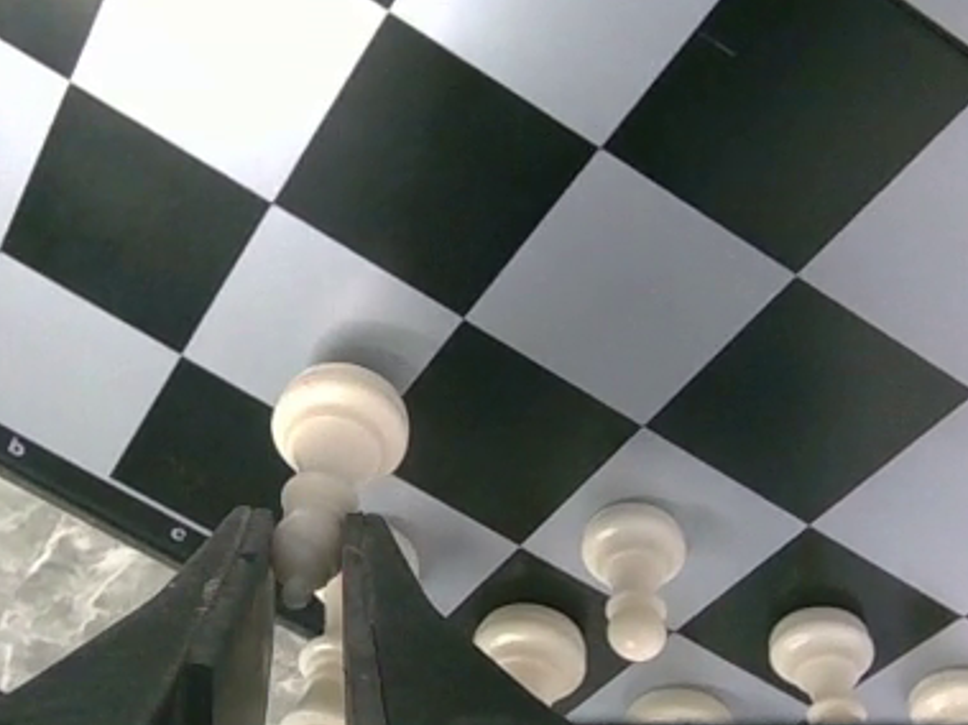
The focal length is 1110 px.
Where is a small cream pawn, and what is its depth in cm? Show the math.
Location: (527, 636)
Opposite edges: (497, 611), (580, 683)
Apparent span = √((580 − 497)² + (683 − 611)²) = 110 px
True span ≈ 1.9 cm
Distance = focal length × true span / apparent span = 1110 × 1.9 / 110 = 19.2 cm
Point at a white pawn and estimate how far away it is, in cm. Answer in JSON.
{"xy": [632, 537], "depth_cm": 17.0}
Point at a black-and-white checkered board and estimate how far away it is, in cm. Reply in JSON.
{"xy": [798, 128], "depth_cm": 13.4}
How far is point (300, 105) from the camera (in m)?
0.145
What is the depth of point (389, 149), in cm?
14.6
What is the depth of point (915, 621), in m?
0.177
